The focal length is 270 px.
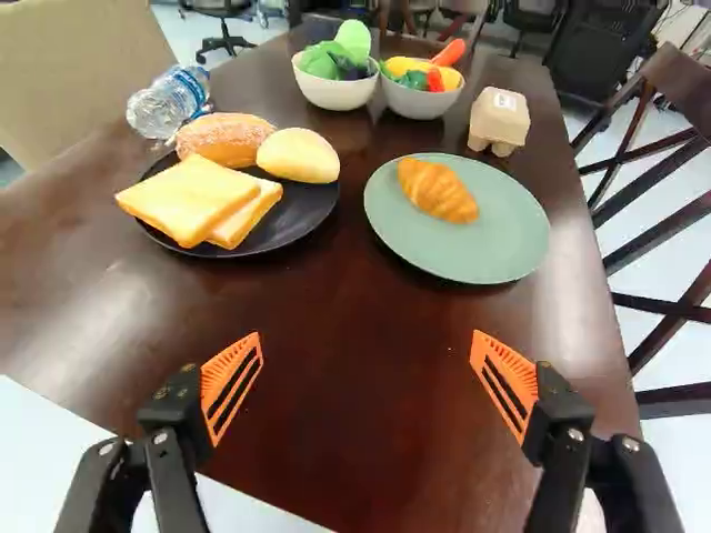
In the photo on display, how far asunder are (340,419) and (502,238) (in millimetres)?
299

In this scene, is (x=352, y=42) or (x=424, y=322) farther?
(x=352, y=42)

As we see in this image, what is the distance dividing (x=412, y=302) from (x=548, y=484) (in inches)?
8.30

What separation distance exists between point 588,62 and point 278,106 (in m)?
3.087

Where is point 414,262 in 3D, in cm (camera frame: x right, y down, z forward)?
(5.8, -1.7, 30.6)

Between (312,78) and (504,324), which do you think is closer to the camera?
(504,324)

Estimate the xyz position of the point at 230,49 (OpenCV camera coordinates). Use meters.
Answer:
(-1.187, -2.019, 2.307)

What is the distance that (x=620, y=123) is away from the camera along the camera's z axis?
94.07 inches

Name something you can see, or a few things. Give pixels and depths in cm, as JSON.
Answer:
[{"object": "plastic bottle", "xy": [169, 102], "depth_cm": 39.8}, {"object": "pale green plate", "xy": [507, 239], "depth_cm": 35.4}, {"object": "small egg carton", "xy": [499, 119], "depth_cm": 44.2}, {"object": "dark table", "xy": [333, 443], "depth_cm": 21.2}, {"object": "black plate", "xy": [299, 222], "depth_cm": 33.8}, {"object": "croissant", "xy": [439, 192], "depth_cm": 35.3}]

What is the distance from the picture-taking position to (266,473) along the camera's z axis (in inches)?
7.75

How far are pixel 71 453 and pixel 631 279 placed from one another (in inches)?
75.12

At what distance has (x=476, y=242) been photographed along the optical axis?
34.5 centimetres

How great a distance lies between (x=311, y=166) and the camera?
35.2 cm

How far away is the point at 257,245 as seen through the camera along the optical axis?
1.019 feet

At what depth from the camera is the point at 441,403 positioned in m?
0.236

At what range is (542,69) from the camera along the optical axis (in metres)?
0.807

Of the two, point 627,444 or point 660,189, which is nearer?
point 627,444

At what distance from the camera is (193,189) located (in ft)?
0.996
